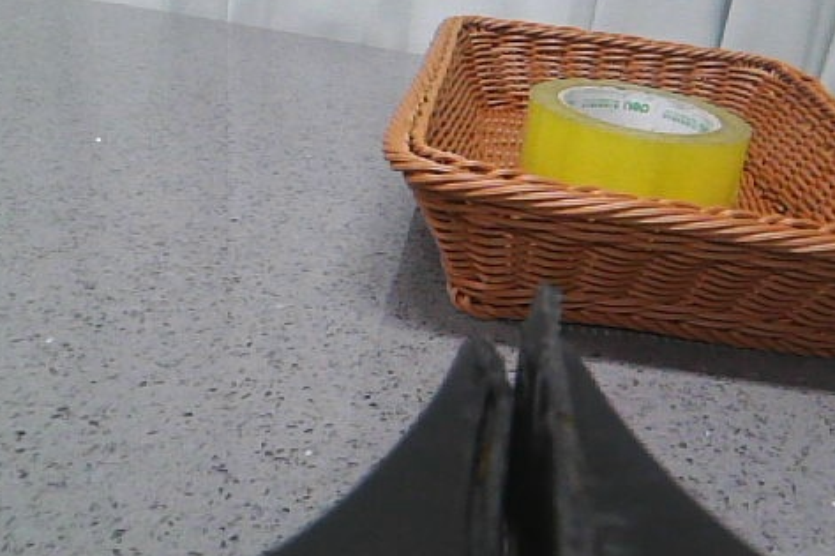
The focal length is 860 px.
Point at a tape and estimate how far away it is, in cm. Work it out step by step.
Pixel: (613, 135)
Edge pixels: (527, 120), (744, 160)
Apparent size = sqrt((744 - 527)**2 + (160 - 120)**2) = 221 px
True size ~ 10.4 cm
Depth = focal length * true size / apparent size = 860 * 10.4 / 221 = 40.5 cm
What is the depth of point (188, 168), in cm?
43.7
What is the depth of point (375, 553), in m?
0.062
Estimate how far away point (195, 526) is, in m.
0.218
